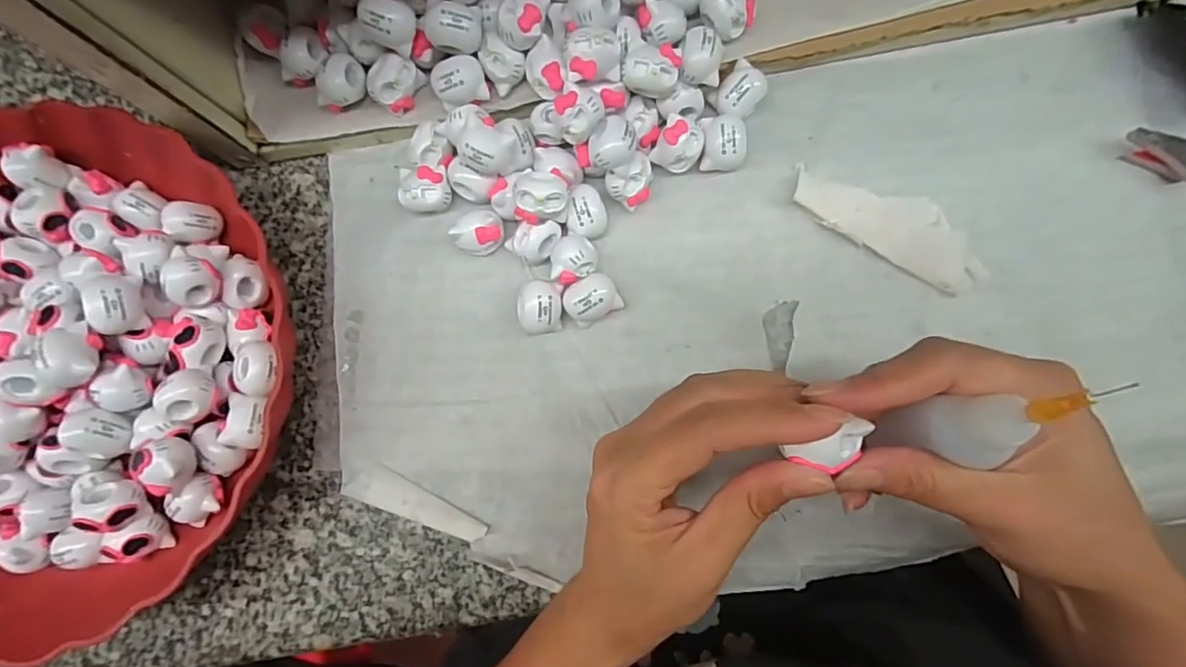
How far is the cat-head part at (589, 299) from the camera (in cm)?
26.0
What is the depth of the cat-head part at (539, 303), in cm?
26.1
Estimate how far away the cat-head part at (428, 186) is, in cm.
27.3
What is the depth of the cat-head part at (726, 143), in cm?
26.5
